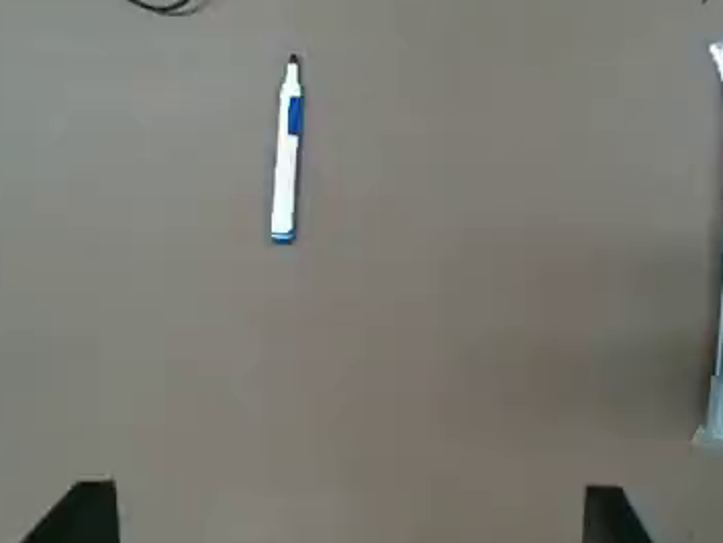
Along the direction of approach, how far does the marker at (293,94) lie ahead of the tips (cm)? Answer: about 43.1 cm
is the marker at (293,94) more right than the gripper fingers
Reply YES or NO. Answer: NO
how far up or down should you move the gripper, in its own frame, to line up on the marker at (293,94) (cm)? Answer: 10.1 cm up
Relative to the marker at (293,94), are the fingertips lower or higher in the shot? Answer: lower
